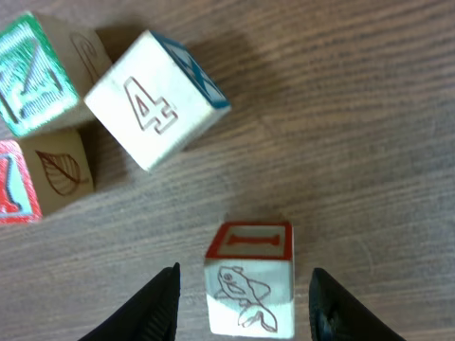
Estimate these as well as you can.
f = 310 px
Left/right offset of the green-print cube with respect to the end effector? The lateral offset of the green-print cube from the gripper fingertips is 6 centimeters left.
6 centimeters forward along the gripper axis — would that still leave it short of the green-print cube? No
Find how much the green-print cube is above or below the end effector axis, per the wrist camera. The up/down offset of the green-print cube from the tool axis, in the gripper's own frame, is 6 centimeters up.
